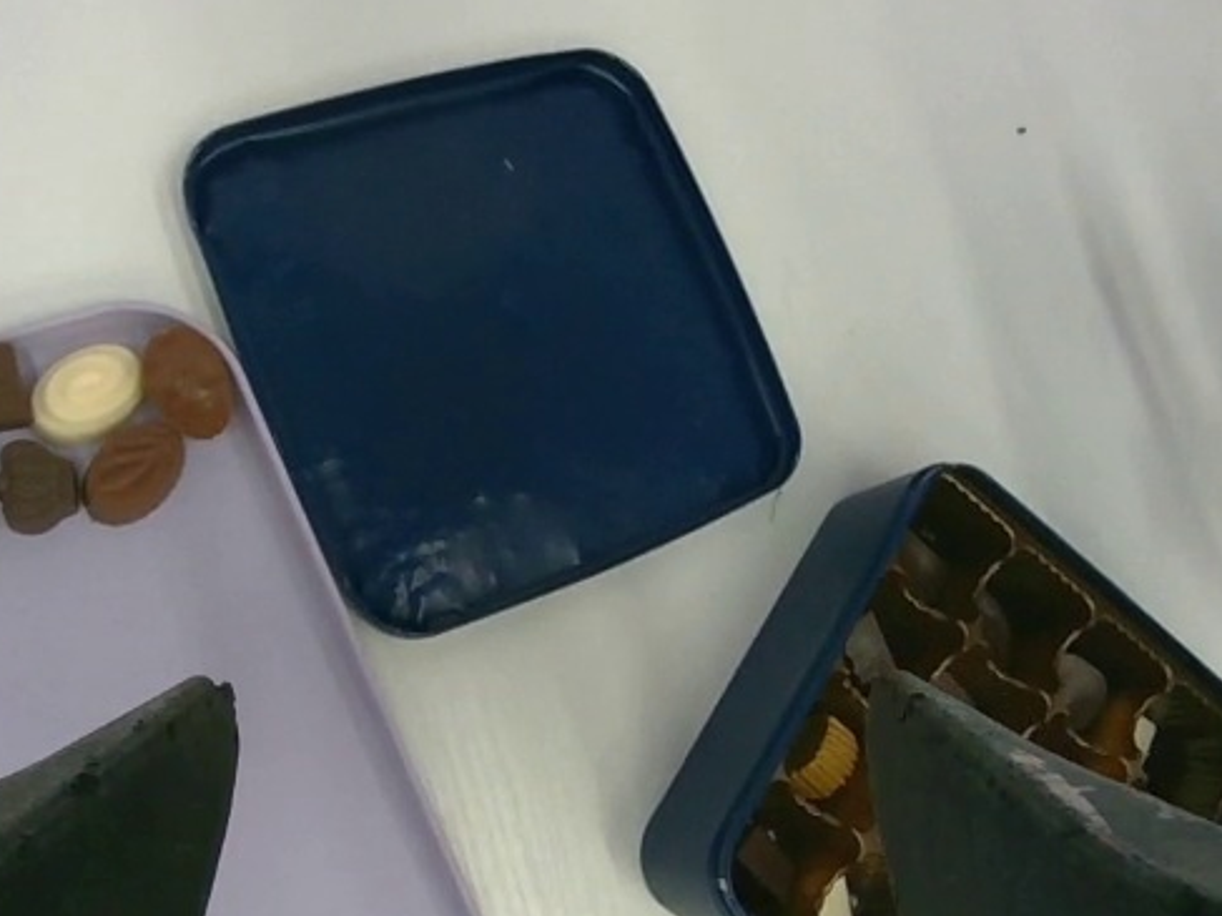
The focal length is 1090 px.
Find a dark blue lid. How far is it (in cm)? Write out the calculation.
Location: (510, 375)
Endpoints: (388, 86), (596, 570)
Size in pixels = √((596 − 388)² + (570 − 86)²) = 527 px
Actual size ≈ 19.0 cm
Distance from the camera = focal length × actual size ÷ size in pixels = 1090 × 19.0 ÷ 527 = 39.3 cm
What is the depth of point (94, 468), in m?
0.323
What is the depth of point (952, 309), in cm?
46.9
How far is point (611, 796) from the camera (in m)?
0.379
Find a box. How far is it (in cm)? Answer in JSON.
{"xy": [939, 588], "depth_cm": 40.2}
